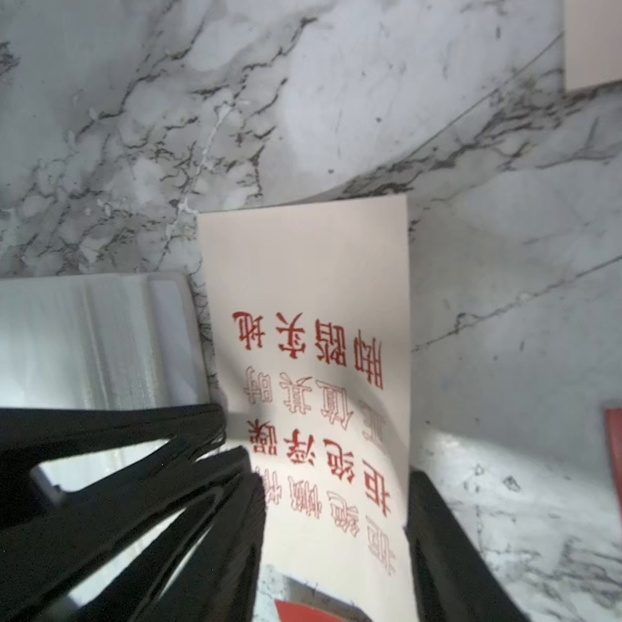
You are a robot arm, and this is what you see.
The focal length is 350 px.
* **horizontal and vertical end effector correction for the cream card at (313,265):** 0.3 inches to the left and 1.7 inches up
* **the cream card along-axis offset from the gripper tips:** 1.9 inches
